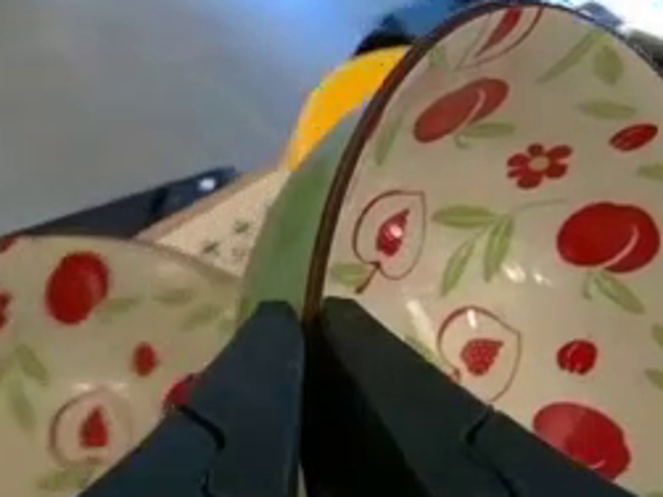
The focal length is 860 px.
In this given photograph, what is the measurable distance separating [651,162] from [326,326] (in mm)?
97

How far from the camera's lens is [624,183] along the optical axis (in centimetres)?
17.0

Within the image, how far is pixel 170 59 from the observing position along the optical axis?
2.039 m

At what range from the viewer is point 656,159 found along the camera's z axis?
169 millimetres

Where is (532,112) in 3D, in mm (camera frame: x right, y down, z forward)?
(35, -25, 159)

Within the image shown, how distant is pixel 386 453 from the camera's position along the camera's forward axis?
0.069m

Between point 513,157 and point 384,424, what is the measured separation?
9.9cm

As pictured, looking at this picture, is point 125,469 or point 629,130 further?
point 629,130

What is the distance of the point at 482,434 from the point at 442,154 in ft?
0.294

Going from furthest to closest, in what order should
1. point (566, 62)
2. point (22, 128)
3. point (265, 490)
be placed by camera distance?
point (22, 128) > point (566, 62) > point (265, 490)

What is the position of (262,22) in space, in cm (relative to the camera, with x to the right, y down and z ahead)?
(-18.8, -60.9, 227.1)

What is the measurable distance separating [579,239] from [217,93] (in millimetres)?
1916

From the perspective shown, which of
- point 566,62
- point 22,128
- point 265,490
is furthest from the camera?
point 22,128

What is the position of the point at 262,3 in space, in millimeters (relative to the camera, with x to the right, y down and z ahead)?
(-193, -675, 2324)

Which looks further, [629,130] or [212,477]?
[629,130]

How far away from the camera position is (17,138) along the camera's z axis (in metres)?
1.705

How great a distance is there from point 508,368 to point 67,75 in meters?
1.864

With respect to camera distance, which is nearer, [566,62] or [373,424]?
[373,424]

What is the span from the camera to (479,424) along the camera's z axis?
7.4 cm

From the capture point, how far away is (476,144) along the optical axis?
159mm

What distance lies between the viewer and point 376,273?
0.504 ft

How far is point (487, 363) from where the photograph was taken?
0.550 ft

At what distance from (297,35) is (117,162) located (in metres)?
0.745
